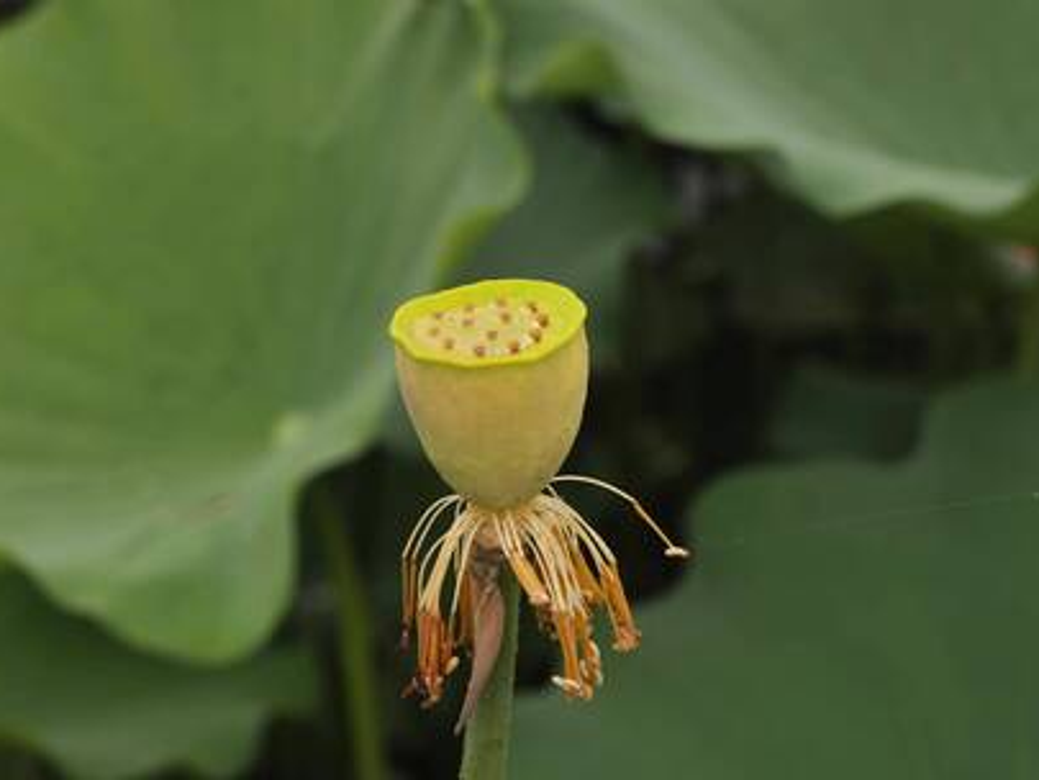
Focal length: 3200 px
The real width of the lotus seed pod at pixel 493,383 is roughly 38mm.
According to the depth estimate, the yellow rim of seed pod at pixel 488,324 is 659mm from the camera.
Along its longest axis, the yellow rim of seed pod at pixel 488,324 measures 40mm.
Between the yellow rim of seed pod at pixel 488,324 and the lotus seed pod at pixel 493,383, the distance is 16mm.
